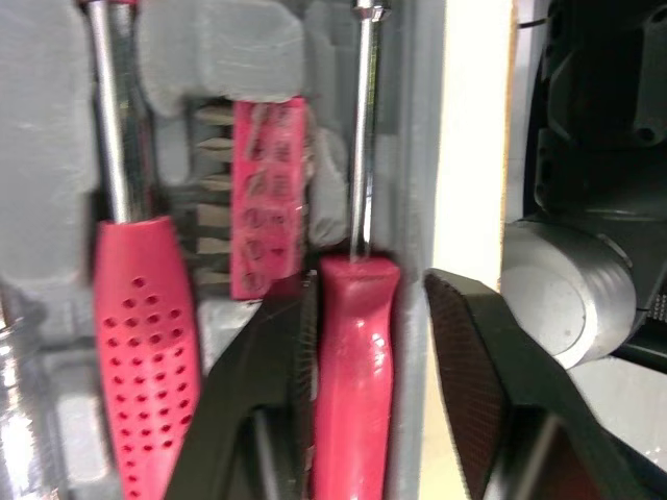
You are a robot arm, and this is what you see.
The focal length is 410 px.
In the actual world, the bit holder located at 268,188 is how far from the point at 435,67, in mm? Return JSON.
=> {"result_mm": 50}
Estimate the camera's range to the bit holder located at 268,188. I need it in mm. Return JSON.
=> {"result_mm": 93}
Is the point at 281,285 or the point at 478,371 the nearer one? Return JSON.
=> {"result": "point at 478,371"}
